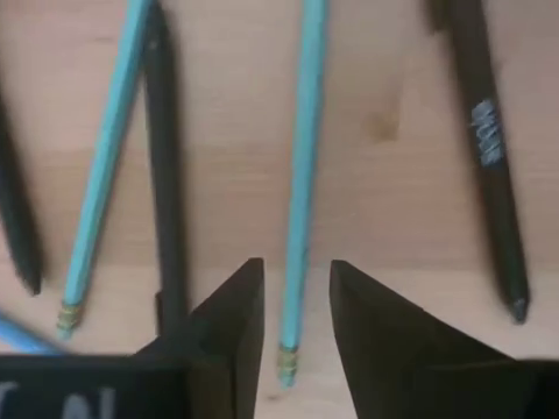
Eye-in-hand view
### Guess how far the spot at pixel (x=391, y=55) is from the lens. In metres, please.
It's roughly 0.115 m from the lens.

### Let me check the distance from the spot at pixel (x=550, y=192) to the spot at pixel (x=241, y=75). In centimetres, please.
Around 10.7 cm, point to point.

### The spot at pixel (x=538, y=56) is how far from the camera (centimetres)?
Somewhere near 11.2 cm.

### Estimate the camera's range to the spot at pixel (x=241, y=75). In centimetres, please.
It's roughly 12.1 cm from the lens.

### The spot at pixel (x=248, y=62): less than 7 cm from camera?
no

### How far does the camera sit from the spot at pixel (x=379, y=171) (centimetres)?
The camera is 12.8 cm from the spot at pixel (x=379, y=171).

